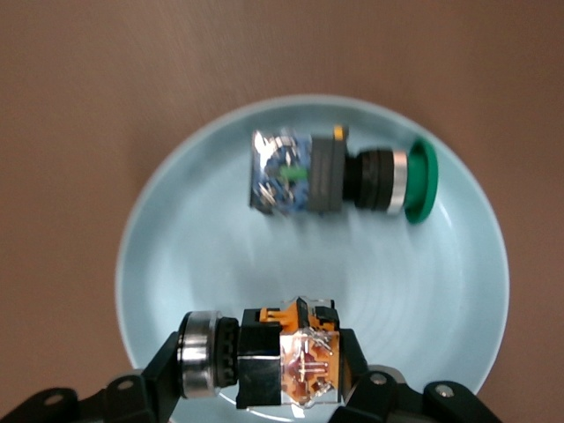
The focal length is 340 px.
At which pixel can you see the orange switch, and how far away, in millimeters?

x=285, y=357, 133 millimeters

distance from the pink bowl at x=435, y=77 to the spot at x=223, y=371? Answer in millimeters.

no pink bowl visible

Say the depth of the light blue plate at x=176, y=264. Answer in millimeters.

about 177 millimeters

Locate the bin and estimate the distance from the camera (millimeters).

not in this picture

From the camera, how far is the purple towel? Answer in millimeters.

not in this picture

Does this frame include the green cap?

yes

